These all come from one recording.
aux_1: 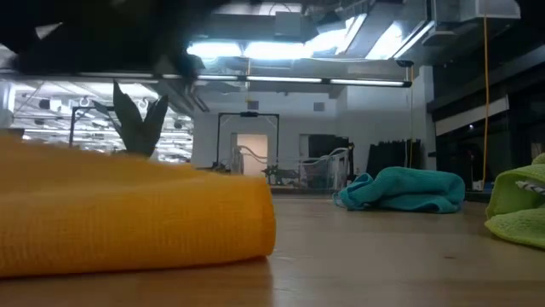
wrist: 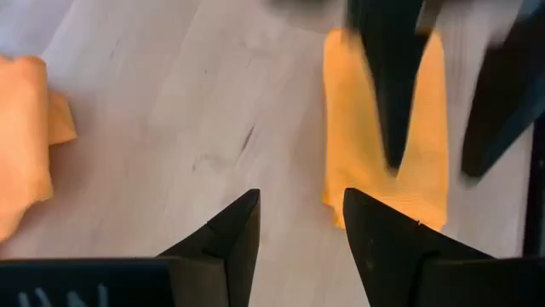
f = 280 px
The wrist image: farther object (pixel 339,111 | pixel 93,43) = pixel 93,43
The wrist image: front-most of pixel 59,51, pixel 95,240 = pixel 95,240
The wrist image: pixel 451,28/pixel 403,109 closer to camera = pixel 403,109
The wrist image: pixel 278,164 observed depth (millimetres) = 239
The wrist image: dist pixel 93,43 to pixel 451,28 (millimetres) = 360
